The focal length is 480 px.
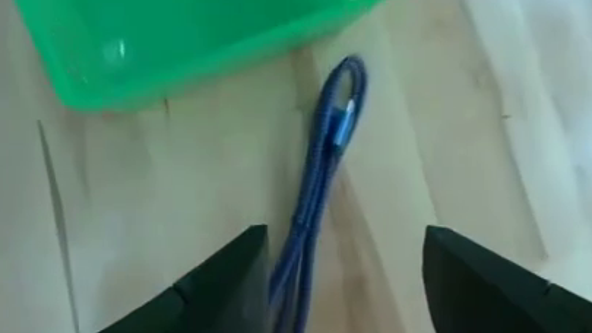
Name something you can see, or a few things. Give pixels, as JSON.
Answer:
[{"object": "thin blue-purple folded cord", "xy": [316, 225]}]

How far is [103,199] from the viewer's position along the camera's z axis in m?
0.22

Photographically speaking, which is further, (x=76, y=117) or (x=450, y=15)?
(x=450, y=15)

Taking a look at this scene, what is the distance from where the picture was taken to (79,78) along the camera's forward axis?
0.18m

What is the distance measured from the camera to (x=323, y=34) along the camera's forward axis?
245 mm

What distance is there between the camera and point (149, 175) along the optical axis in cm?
22.1

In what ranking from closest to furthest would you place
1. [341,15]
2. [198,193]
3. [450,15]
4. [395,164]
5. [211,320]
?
[211,320] < [341,15] < [198,193] < [395,164] < [450,15]

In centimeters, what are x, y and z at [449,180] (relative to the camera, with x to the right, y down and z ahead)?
(8.1, 0.7, 24.9)

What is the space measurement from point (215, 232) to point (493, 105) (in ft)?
0.54

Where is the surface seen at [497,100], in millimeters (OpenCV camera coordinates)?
(113, -37, 262)

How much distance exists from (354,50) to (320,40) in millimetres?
19

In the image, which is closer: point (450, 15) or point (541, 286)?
point (541, 286)

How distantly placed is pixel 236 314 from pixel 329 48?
0.639 feet

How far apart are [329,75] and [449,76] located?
70 millimetres

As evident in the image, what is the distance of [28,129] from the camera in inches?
8.45

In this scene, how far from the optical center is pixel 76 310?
206mm

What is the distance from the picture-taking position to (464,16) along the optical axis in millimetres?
267

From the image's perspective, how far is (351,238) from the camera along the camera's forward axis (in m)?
0.23
